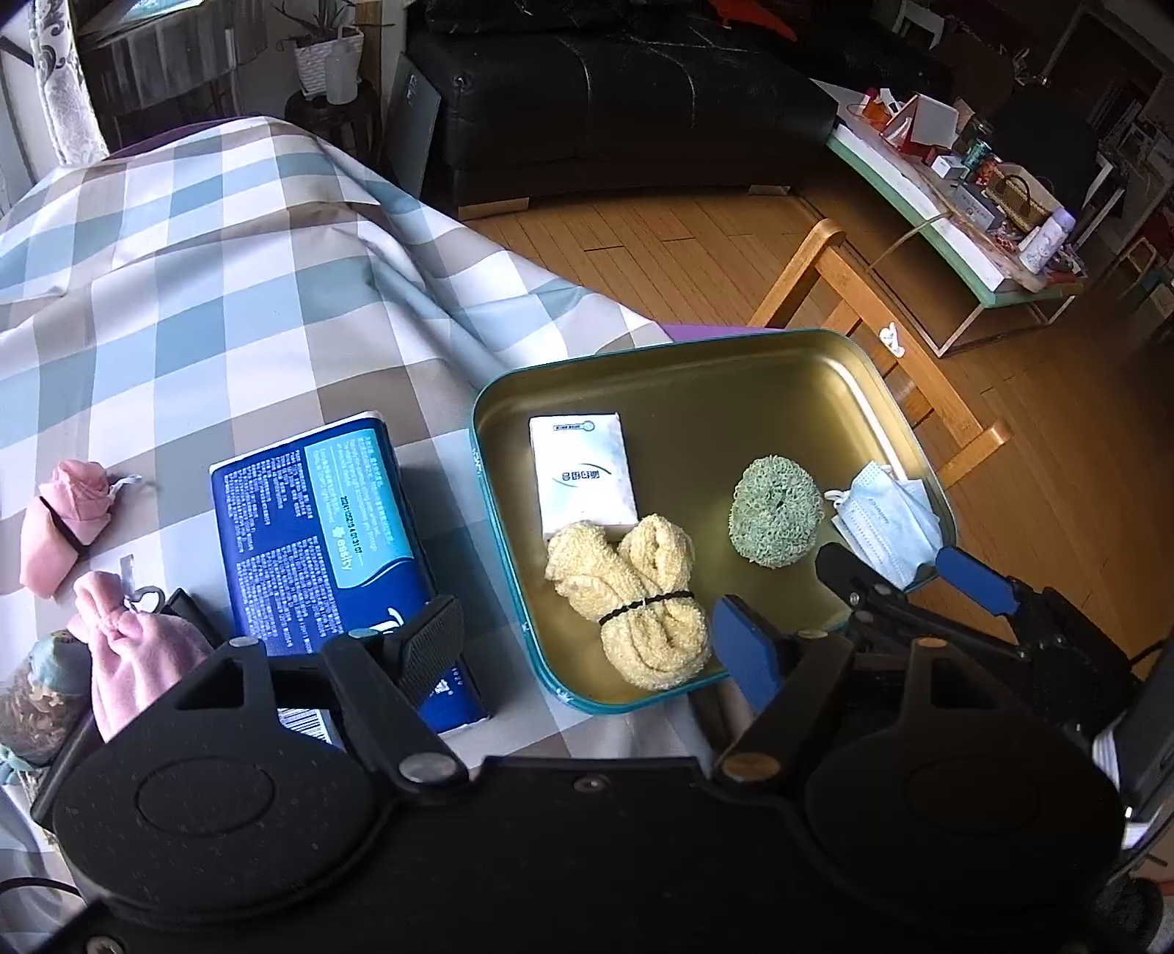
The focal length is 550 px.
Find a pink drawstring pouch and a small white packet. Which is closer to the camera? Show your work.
Pink drawstring pouch: pixel (144, 654), depth ≈ 14.5 cm
Small white packet: pixel (580, 461), depth ≈ 29.5 cm
Depths: 14.5 < 29.5
Closer: pink drawstring pouch
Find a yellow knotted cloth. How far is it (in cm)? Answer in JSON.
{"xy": [658, 643], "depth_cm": 23.3}
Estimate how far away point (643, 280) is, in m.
1.00
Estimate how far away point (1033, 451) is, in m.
1.05
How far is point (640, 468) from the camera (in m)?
0.33
